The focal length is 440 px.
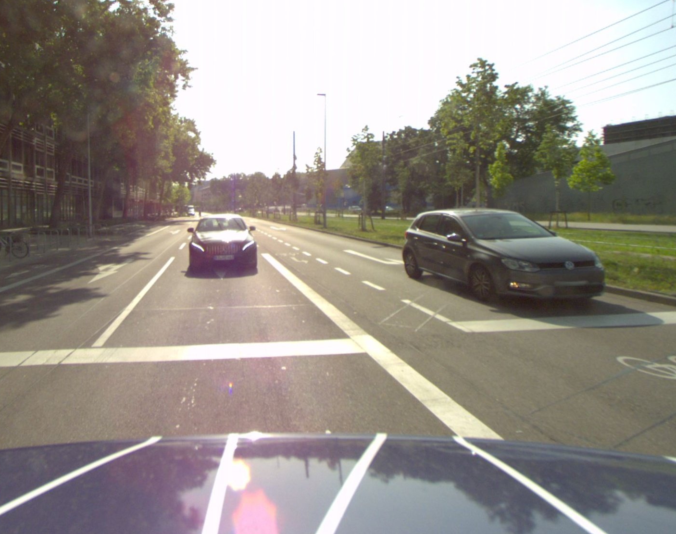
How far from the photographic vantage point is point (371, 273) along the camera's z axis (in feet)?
36.8

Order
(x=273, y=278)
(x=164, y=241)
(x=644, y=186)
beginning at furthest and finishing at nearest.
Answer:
(x=644, y=186)
(x=164, y=241)
(x=273, y=278)

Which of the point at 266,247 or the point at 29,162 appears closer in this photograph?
the point at 266,247

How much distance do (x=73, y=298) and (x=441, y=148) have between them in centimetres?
6750

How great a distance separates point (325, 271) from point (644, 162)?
45021 millimetres

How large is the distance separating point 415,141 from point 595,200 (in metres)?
27.0

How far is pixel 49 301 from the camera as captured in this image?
7649 millimetres

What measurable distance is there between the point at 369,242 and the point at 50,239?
18095 mm

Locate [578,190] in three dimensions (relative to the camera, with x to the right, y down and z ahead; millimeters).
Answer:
(24599, -8626, 54057)

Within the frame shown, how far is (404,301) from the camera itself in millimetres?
8170

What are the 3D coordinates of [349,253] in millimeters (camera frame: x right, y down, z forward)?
(174, -511, 15892)

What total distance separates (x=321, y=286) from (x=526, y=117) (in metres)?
75.6

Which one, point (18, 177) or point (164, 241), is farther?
point (18, 177)

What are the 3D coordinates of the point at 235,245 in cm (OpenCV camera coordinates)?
(-280, -54, 1134)

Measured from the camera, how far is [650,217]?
138ft

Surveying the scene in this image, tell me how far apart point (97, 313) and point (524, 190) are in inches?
2479

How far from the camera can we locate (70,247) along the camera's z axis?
60.4ft

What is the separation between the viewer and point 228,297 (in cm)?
838

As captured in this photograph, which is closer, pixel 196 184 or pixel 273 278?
pixel 273 278

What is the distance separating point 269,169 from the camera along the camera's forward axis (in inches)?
2191

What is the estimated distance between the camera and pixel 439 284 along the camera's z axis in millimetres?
9889

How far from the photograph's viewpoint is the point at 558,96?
2856 inches

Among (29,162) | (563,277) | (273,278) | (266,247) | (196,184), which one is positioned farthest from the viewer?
(196,184)
